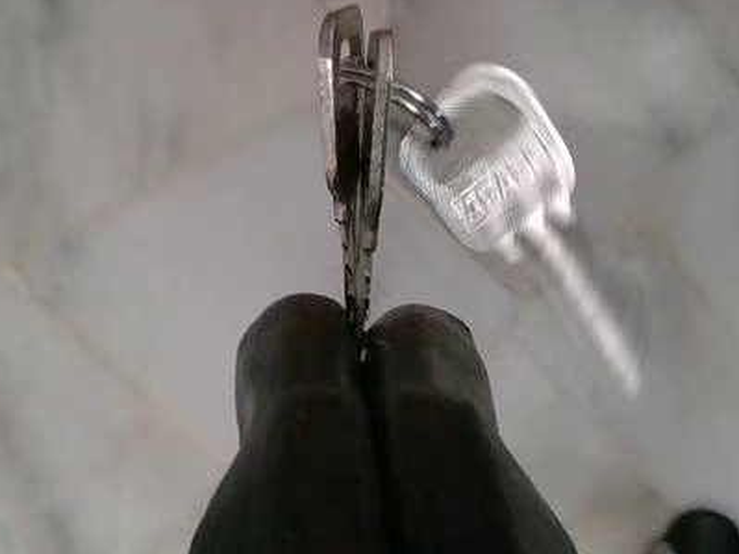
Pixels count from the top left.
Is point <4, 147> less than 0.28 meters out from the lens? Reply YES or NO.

NO.

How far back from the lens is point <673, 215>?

0.707 meters.

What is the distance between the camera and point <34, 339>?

0.644 meters.

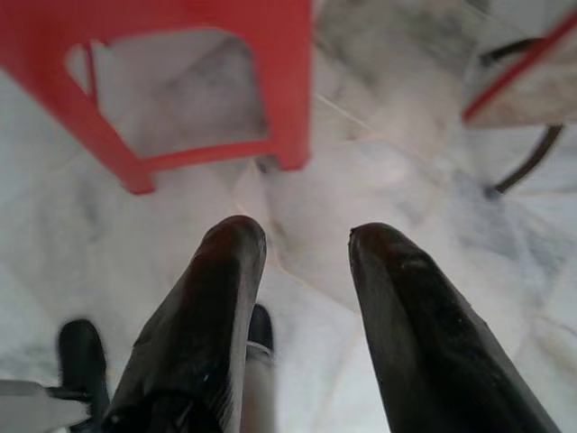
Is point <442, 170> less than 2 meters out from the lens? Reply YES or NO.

YES.

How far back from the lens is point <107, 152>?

0.494 meters.

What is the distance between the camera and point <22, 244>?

0.646 meters.

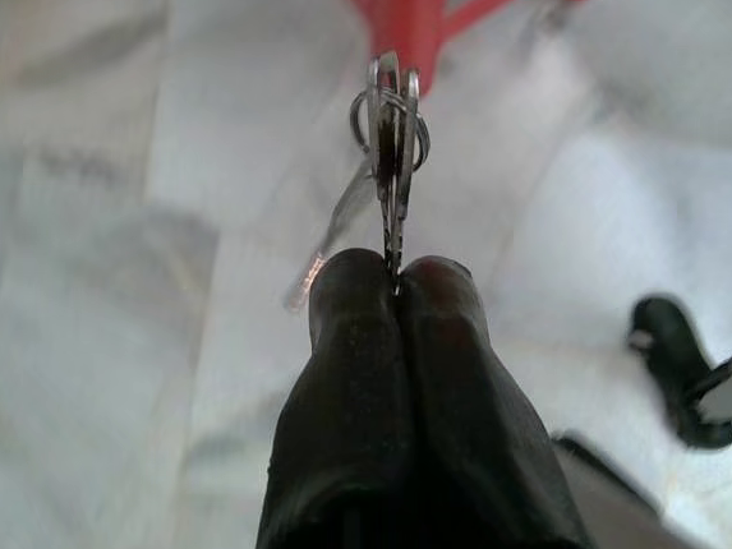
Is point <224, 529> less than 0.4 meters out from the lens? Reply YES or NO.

NO.

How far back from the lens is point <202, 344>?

0.742 meters.

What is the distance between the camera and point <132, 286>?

0.776 meters.

